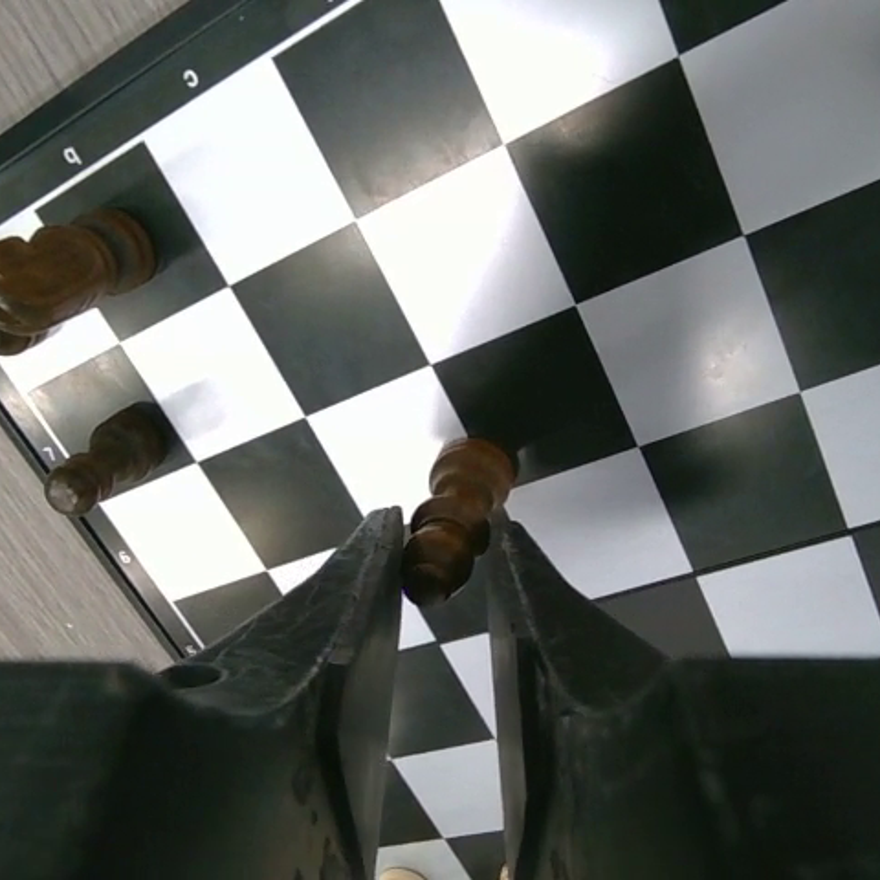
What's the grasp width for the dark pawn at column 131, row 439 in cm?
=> ~1.3 centimeters
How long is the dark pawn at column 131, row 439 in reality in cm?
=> ~3.1 centimeters
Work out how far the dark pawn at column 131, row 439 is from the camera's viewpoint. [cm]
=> ~17.7 centimeters
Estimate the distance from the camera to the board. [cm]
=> ~14.2 centimeters
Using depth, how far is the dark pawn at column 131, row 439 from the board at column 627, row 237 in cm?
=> ~11.5 centimeters
